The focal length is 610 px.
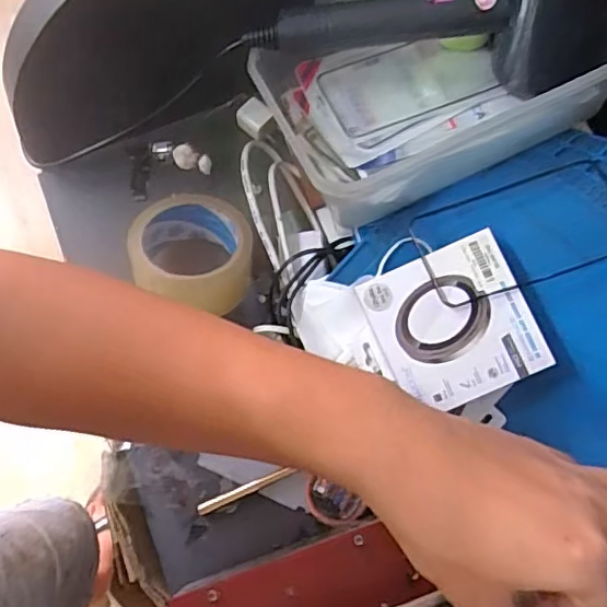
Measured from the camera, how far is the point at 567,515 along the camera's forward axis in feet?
0.900

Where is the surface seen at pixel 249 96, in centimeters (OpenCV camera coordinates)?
(-5.1, -19.5, 56.8)

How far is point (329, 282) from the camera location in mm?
480

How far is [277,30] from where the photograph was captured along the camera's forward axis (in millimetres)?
441

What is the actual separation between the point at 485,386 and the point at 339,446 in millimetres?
191

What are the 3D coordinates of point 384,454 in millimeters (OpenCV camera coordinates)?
(35, 66, 273)

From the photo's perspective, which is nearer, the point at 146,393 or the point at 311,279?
the point at 146,393

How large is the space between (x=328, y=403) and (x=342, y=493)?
228 mm

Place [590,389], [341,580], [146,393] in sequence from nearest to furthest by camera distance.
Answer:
1. [146,393]
2. [341,580]
3. [590,389]

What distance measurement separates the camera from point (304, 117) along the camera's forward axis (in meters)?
0.486

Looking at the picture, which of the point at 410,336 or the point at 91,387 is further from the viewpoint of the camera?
the point at 410,336

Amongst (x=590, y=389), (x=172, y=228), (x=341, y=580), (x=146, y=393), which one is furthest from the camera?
(x=172, y=228)

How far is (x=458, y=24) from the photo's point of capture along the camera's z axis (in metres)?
0.426

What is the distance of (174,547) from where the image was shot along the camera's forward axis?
18.89 inches

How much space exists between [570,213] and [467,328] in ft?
0.388

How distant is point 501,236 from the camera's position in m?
0.465

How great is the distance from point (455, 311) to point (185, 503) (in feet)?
0.848

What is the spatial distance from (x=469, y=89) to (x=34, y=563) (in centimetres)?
60.7

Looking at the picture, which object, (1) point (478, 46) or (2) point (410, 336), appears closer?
(2) point (410, 336)

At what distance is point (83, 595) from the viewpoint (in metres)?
0.705

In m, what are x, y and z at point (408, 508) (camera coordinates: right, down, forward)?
(0.046, 0.091, 0.276)

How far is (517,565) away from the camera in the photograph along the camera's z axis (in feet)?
0.889

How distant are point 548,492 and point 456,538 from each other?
0.151 feet
